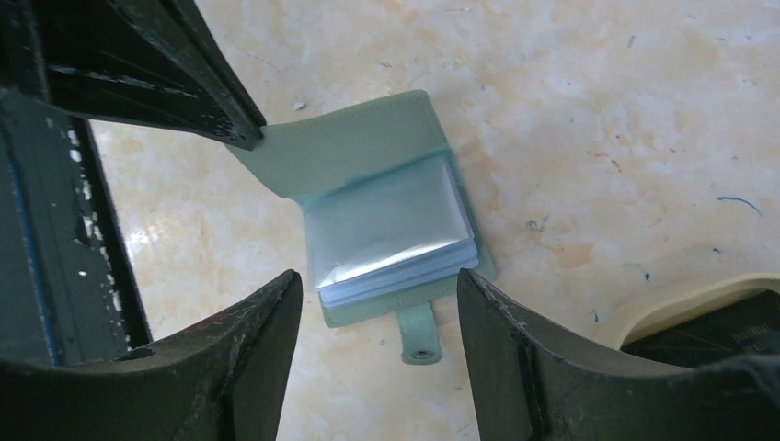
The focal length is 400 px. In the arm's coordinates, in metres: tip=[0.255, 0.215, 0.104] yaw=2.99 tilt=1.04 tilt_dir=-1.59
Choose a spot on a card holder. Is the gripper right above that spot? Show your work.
Card holder: at (361, 161)
Going straight down, the gripper lands at: (412, 280)
Gap right in the image: about -0.020 m
Gap up in the image: about 0.058 m
Image right, in the arm's axes = (cos(yaw), sin(yaw)) = (cos(2.99), sin(2.99)) = (-0.989, 0.151)
Image up, in the arm's axes = (-sin(yaw), cos(yaw)) = (-0.151, -0.989)
Move = gap right * image right + gap up * image up = -0.020 * (-0.989, 0.151) + 0.058 * (-0.151, -0.989) = (0.011, -0.060) m
New position = tip + move = (0.255, 0.215) + (0.011, -0.060) = (0.266, 0.155) m
Length of the move = sqrt(0.011^2 + (-0.060)^2) = 0.061 m
Lined up (within 0.02 m)? 0.061 >= 0.02, so no
